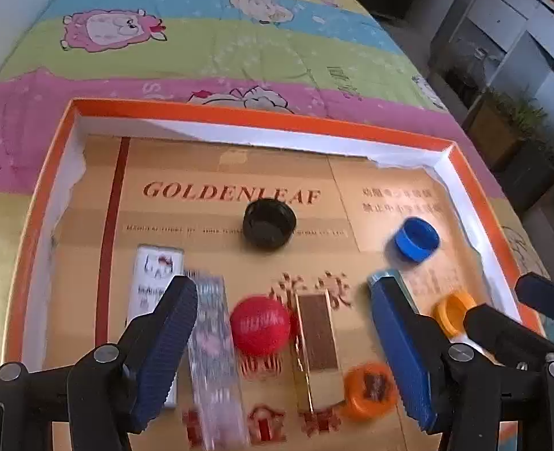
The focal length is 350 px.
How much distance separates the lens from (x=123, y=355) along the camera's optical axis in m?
0.078

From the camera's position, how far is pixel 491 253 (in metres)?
0.232

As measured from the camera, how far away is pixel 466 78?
4.431ft

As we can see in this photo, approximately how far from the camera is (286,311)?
0.173 meters

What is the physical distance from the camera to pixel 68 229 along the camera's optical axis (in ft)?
0.567

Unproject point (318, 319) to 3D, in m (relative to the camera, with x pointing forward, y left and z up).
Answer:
(0.166, -0.020, -0.045)

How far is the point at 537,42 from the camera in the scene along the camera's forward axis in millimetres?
967

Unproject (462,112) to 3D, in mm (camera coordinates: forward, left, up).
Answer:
(1337, -813, 477)

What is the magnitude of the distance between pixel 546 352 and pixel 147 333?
138 millimetres

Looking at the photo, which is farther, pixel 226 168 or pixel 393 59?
pixel 393 59

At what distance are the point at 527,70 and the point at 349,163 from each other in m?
1.411

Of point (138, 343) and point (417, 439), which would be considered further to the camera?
point (417, 439)

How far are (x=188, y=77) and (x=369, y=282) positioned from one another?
0.220 meters

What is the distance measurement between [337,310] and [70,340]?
141mm

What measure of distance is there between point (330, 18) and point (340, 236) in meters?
0.381

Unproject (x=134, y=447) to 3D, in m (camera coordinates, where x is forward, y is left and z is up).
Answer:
(0.127, 0.064, -0.101)

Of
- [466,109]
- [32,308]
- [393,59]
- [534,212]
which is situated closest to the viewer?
[32,308]

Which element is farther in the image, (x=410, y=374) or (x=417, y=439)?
(x=417, y=439)

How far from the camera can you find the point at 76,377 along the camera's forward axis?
2.63 inches

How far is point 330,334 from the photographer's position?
0.536 ft

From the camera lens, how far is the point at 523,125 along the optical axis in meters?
1.088

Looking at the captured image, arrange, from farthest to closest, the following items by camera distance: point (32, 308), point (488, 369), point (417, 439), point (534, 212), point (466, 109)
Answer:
point (466, 109)
point (534, 212)
point (417, 439)
point (32, 308)
point (488, 369)
